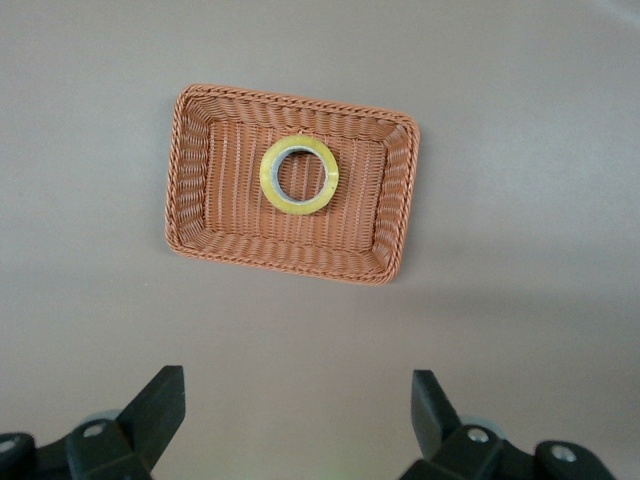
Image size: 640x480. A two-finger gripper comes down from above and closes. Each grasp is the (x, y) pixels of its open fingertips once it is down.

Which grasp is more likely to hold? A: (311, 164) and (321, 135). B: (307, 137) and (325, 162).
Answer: A

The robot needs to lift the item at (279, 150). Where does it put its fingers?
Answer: [[283, 216], [294, 191]]

